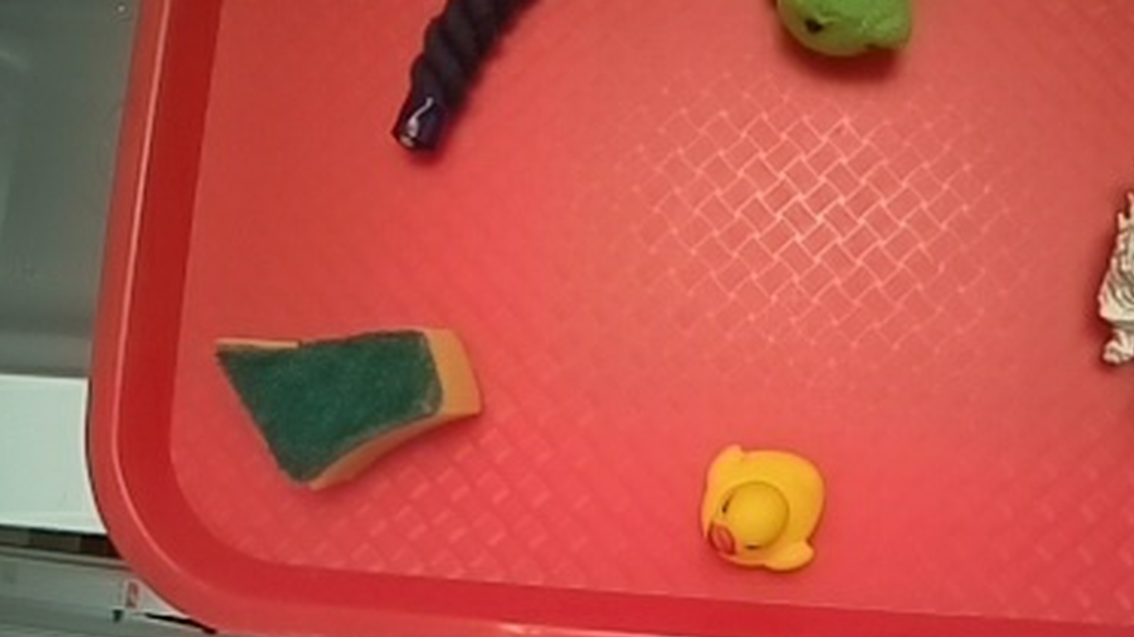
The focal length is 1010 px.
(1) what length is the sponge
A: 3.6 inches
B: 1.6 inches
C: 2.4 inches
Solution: C
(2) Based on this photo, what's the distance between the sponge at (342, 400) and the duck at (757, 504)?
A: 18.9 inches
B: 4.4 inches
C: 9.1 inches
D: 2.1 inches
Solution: B
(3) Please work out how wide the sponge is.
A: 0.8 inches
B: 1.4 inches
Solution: B
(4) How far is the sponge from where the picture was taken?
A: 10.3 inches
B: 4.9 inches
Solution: A
